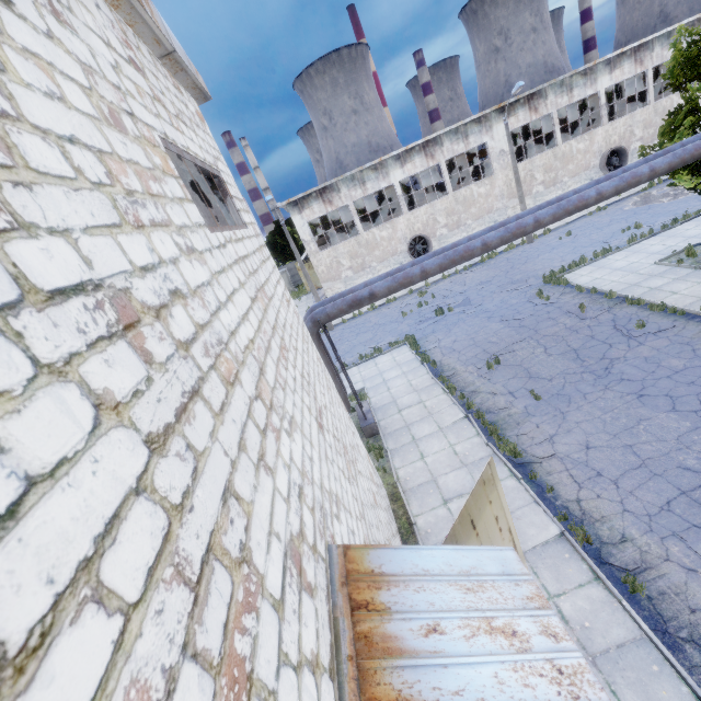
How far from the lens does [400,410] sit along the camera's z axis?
1437cm

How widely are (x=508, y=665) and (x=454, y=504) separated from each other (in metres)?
7.40

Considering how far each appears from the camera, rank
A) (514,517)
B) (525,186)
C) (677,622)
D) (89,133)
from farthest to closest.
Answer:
(525,186)
(514,517)
(677,622)
(89,133)

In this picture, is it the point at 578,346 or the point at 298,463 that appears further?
the point at 578,346

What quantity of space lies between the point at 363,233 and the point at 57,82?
95.1 ft

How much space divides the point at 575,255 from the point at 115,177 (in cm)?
2496

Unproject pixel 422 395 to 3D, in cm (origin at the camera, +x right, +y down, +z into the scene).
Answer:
(301, 191, 1472)

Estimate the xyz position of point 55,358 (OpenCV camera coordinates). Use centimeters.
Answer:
(-107, 3, 127)

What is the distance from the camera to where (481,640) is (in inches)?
107

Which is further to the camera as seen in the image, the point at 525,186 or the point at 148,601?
the point at 525,186

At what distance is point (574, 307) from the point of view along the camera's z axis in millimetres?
16156

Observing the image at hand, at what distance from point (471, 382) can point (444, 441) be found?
134 inches

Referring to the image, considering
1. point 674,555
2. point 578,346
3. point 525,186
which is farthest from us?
point 525,186

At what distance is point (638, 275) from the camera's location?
53.9 ft

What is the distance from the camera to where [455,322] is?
65.1 ft

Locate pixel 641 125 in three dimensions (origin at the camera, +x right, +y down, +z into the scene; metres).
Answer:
(24.48, -18.94, 29.50)

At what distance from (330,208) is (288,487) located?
28786mm

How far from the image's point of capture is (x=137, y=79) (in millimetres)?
3756

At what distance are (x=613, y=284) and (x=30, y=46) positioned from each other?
67.1 feet

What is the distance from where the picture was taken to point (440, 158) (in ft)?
93.4

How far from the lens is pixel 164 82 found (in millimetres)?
4996

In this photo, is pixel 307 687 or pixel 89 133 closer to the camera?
pixel 307 687

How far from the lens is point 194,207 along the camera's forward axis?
379 centimetres
